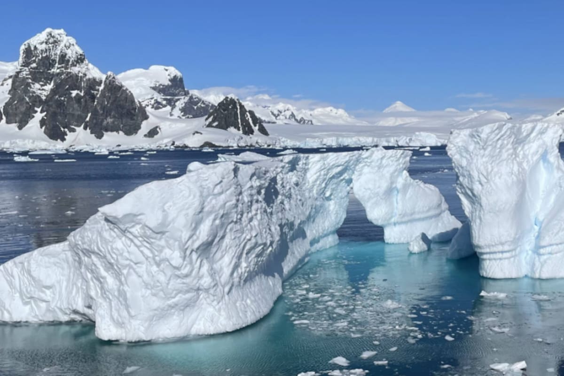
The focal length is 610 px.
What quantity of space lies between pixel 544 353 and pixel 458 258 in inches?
316

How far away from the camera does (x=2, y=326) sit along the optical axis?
13328 mm

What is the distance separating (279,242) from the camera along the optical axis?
15789mm

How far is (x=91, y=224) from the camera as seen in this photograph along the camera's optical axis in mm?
12453

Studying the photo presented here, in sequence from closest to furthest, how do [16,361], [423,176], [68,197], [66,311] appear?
[16,361]
[66,311]
[68,197]
[423,176]

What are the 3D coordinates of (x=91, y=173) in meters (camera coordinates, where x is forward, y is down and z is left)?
(59.12, -1.39, 18.46)

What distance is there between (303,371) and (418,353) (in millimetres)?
2184

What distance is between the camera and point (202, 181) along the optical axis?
12438 millimetres

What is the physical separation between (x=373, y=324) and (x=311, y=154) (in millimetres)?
8267

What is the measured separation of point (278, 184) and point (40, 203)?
2253 cm

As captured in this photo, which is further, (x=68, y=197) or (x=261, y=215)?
(x=68, y=197)

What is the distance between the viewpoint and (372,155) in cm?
2108

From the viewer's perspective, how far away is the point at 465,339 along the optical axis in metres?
11.7

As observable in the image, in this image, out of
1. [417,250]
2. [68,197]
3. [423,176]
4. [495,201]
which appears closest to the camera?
[495,201]

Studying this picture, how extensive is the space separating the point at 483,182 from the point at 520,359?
21.1ft

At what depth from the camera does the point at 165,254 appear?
1209 centimetres

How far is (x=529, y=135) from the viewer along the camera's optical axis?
16.2 meters

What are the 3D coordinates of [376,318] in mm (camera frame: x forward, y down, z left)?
(12945, 2783, -2014)

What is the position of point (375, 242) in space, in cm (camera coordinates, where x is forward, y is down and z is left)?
(2198, 196, -337)

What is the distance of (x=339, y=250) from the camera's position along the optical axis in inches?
810

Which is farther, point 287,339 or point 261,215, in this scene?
point 261,215

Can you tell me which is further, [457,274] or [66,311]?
[457,274]

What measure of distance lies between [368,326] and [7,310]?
7975 millimetres
